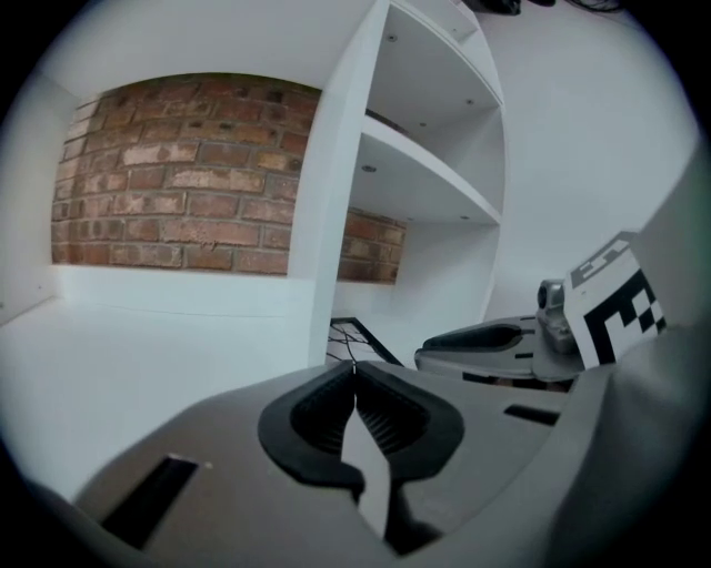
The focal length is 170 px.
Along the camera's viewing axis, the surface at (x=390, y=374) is 8.3 cm out.
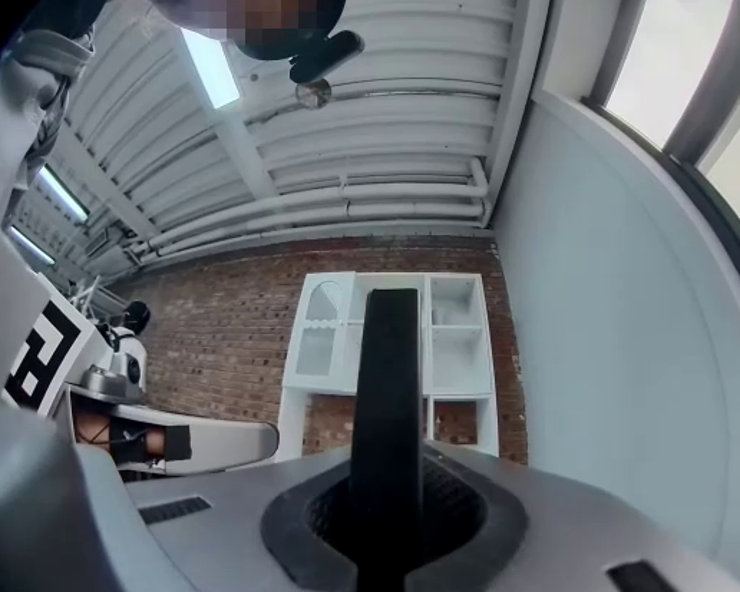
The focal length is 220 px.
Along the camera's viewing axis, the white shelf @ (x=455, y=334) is 102.2 cm out.
